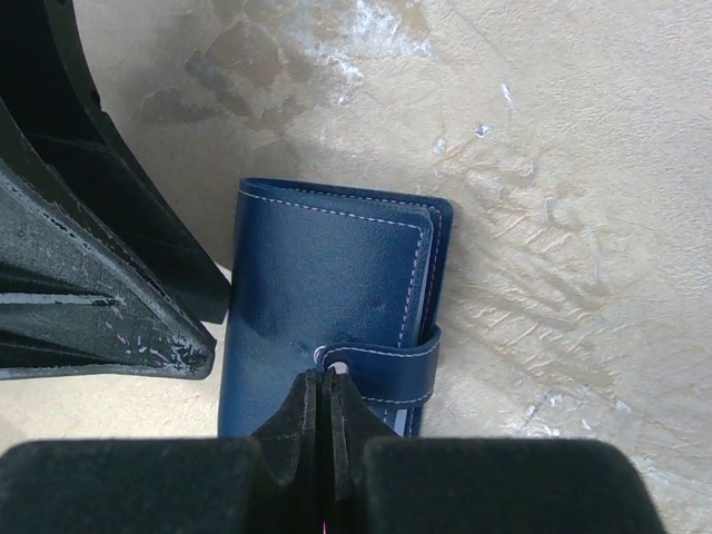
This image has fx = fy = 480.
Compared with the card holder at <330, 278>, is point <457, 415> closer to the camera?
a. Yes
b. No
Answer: b
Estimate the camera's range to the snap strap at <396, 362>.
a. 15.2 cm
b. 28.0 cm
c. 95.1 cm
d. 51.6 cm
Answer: a
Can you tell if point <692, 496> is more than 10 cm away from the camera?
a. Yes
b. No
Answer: a
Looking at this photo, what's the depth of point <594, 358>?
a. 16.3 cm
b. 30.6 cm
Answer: a
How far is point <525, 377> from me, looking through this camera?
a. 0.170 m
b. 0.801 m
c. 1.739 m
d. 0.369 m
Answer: a
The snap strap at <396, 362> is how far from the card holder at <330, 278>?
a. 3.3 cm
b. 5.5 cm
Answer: a
